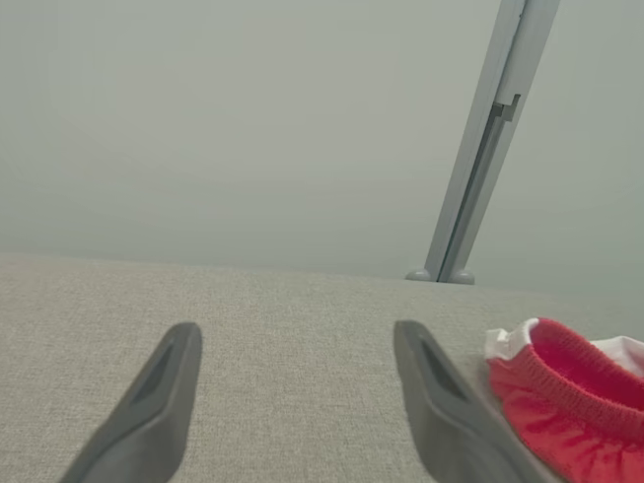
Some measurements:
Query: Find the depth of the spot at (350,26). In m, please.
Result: 0.594 m.
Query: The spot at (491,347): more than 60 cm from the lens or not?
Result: No.
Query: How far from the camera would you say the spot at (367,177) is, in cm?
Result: 67.5 cm.
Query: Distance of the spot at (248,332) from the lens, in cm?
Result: 30.4 cm.
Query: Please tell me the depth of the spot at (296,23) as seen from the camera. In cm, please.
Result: 58.3 cm.
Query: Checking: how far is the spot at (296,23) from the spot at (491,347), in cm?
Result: 45.1 cm.
